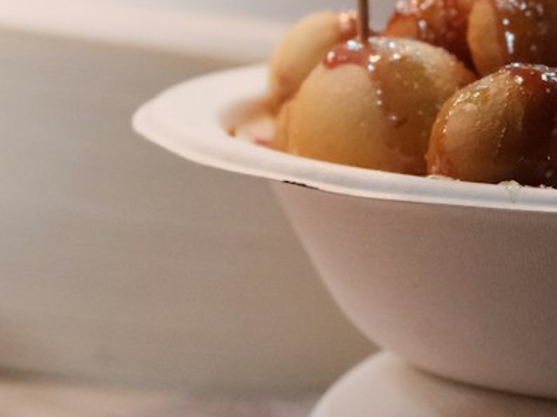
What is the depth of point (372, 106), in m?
0.824
